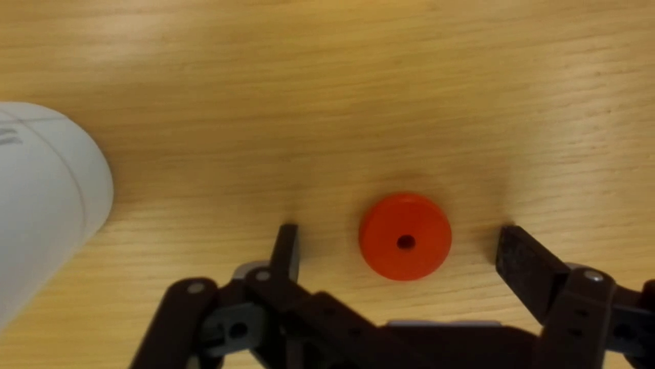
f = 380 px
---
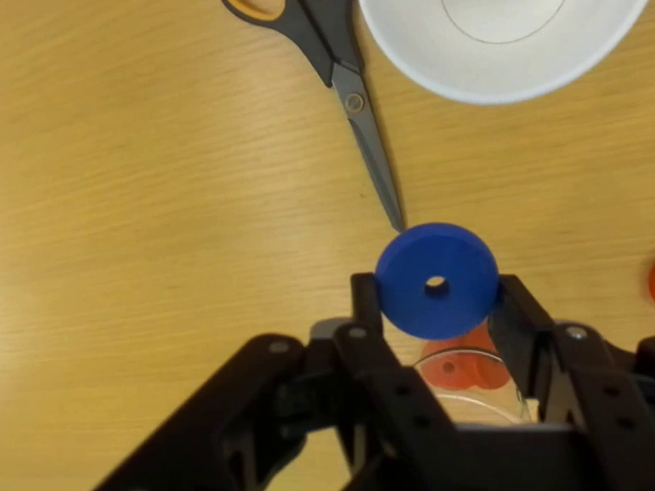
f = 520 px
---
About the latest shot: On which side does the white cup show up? Right
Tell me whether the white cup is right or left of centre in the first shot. Left
